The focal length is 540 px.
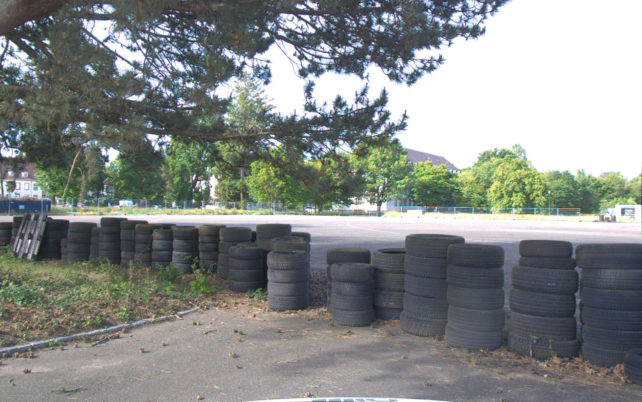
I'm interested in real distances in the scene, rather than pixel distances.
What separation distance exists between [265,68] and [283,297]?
5637mm

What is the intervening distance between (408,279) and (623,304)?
2.52m

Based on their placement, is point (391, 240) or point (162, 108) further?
point (391, 240)

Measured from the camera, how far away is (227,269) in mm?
10818

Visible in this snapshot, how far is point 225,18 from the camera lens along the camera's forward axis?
3.71 meters

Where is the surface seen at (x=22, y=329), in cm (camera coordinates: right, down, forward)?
(-329, 135, 584)

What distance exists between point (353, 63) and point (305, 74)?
313 centimetres

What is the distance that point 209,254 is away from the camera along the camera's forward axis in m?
11.3

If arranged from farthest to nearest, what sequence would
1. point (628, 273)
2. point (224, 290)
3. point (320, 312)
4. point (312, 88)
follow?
point (312, 88) > point (224, 290) > point (320, 312) > point (628, 273)

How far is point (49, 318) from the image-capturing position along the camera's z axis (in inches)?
245

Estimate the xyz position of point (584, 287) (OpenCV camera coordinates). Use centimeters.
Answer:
(268, 88, 560)

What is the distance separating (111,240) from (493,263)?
981 cm

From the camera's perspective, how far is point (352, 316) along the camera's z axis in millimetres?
6916

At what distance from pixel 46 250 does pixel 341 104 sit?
9.15 m

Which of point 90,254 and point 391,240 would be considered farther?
point 391,240

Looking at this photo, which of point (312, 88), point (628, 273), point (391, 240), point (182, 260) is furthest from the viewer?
point (391, 240)

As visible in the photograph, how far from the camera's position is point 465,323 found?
19.6 feet

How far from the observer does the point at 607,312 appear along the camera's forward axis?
529cm

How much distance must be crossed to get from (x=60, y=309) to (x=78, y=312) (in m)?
0.20

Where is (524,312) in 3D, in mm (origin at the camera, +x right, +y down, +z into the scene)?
(2098, 1152, 5726)

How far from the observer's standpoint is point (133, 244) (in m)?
12.6

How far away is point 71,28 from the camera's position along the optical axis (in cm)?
477

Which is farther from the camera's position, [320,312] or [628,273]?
[320,312]
